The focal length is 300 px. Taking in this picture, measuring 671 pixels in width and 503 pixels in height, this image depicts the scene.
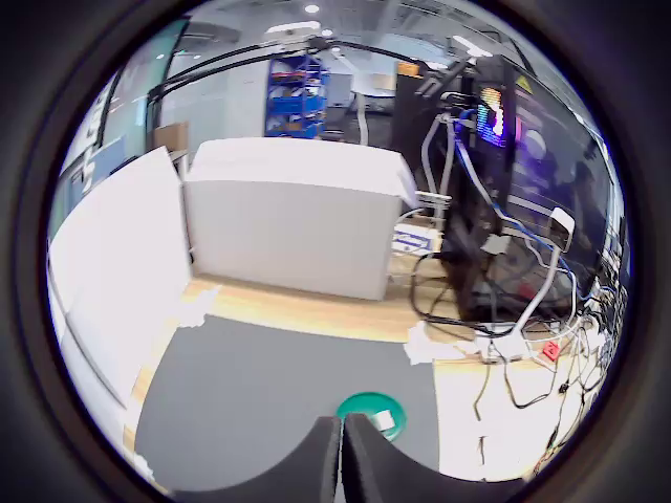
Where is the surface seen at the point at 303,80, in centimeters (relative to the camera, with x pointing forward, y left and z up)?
(392.3, 57.9, 297.2)

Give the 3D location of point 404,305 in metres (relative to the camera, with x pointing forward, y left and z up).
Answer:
(0.500, -0.112, -0.078)

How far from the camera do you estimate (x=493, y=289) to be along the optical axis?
0.431 meters

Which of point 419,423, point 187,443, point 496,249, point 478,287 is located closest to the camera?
point 187,443

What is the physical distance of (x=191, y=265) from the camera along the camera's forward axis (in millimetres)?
533

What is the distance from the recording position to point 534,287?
0.439 meters

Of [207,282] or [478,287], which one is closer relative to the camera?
[478,287]

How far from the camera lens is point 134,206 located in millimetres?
296

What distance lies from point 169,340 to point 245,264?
20.3 centimetres

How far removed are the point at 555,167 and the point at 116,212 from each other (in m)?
0.700

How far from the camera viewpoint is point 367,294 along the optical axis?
50.0cm

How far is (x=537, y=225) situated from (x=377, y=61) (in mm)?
5370

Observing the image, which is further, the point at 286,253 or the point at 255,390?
the point at 286,253

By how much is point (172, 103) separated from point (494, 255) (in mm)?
4014

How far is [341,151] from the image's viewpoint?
1.372ft

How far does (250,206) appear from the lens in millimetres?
429

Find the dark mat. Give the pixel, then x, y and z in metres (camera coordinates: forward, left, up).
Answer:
[252, 388], at (0.329, 0.110, -0.164)

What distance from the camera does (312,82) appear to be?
412.6 centimetres
